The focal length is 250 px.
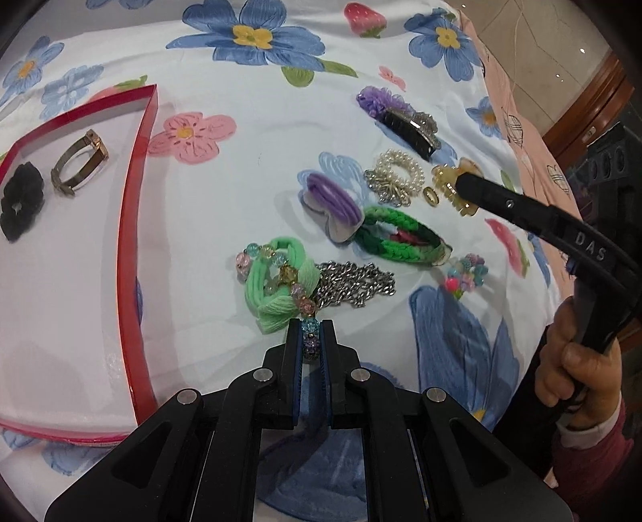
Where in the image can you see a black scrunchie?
[20, 201]

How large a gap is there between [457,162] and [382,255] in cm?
27.6

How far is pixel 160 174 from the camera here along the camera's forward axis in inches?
6.02

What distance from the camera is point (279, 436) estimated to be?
0.275ft

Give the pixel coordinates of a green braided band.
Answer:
(401,237)

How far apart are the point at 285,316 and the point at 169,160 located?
151 mm

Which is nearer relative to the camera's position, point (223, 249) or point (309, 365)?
point (309, 365)

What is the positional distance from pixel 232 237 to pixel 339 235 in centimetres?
7.2

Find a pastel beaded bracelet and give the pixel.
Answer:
(277, 273)

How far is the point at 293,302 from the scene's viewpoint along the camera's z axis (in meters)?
0.12

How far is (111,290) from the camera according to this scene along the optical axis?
0.361 ft

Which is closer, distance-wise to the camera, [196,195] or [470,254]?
[196,195]

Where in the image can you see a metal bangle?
(80, 163)

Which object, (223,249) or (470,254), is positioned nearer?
(223,249)

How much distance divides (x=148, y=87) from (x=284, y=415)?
11.32 inches

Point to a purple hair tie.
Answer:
[333,197]

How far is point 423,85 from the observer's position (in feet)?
1.45

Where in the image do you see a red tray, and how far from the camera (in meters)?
(135, 209), 0.125 meters

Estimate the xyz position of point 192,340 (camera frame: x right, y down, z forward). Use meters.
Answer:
(-0.061, 0.039, 0.114)

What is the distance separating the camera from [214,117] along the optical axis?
19.2 centimetres

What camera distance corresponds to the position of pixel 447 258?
18.8 centimetres

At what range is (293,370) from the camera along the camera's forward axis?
0.267 feet

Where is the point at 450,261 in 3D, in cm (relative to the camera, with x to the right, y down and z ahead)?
(12.9, -0.3, 20.0)
